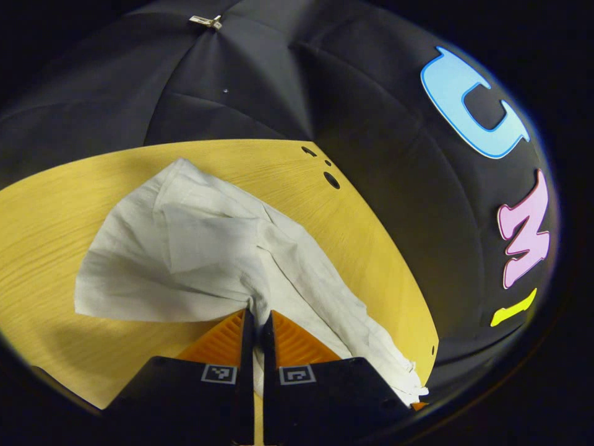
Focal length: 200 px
1. Does the surface at (152, 162) appear deeper in the image than the surface at (266, 125)? Return a boolean.
false
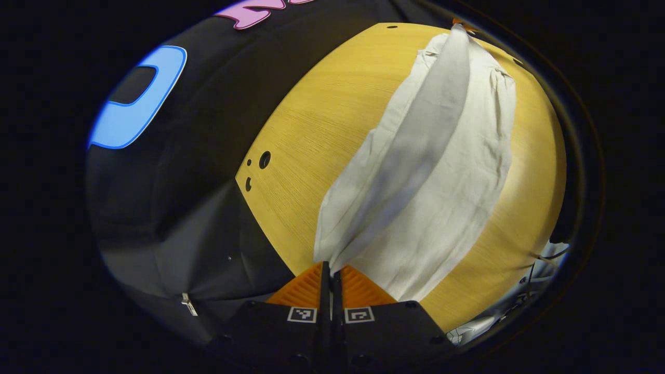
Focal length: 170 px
2. Does the surface at (434, 110) appear deeper in the image than the surface at (298, 97)? Return a boolean.
false
